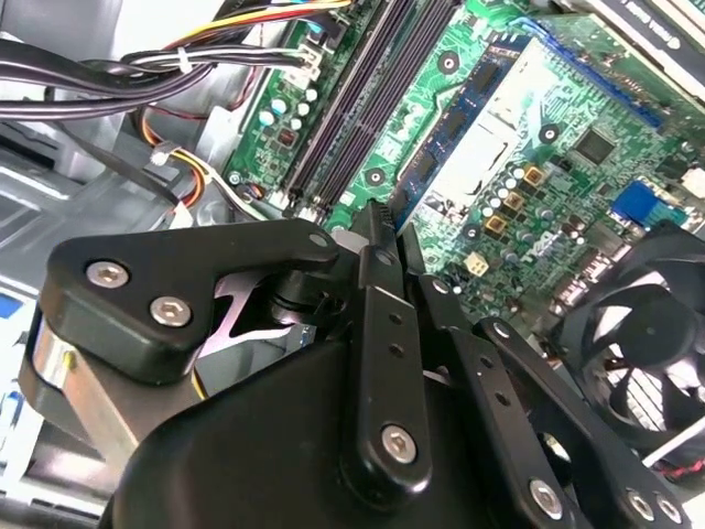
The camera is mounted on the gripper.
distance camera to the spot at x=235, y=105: 25 cm
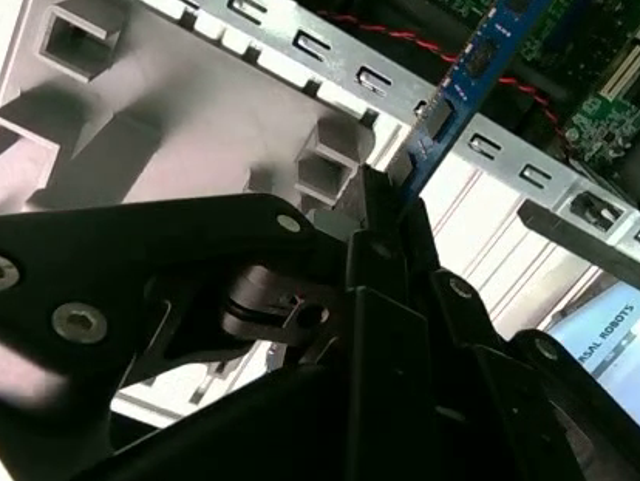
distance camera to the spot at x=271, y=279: 11 cm
